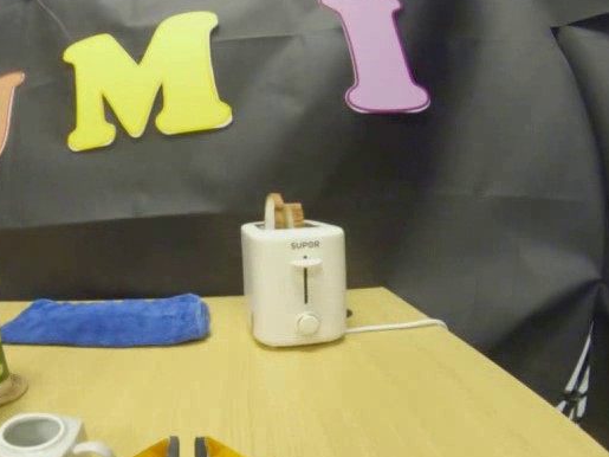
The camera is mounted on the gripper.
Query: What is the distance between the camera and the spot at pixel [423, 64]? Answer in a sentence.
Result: It's about 647 mm away.
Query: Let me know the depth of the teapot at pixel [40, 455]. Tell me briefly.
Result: 132 mm.
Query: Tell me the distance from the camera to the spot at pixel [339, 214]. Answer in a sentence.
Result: Its depth is about 710 mm.
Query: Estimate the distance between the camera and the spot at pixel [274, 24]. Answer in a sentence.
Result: It's 679 mm away.
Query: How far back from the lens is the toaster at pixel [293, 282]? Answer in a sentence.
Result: The toaster at pixel [293, 282] sits about 465 mm away.
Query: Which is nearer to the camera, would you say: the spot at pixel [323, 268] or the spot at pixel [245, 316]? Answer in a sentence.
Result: That would be the spot at pixel [323, 268].
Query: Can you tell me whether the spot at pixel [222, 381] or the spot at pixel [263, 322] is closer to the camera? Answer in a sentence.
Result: The spot at pixel [222, 381] is closer.
